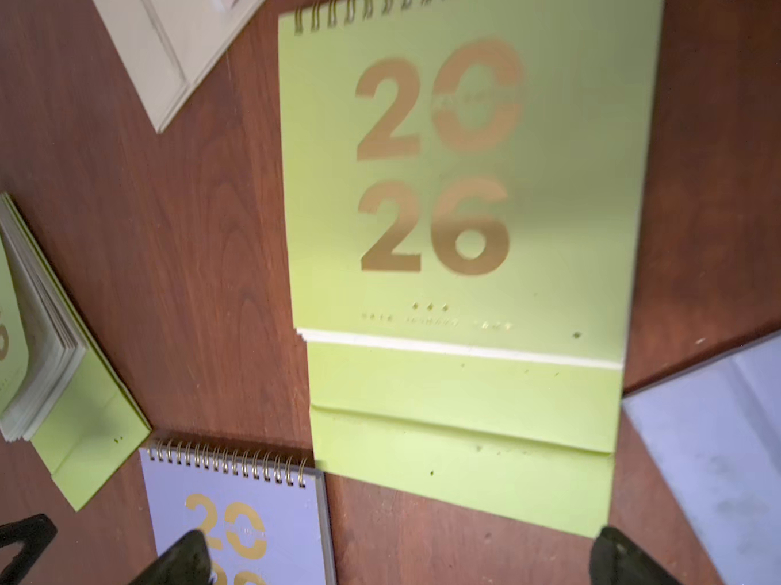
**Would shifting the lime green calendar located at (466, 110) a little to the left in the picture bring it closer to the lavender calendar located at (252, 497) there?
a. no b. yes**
b

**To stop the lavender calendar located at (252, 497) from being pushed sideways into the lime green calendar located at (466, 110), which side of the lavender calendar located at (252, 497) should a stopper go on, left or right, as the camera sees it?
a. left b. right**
b

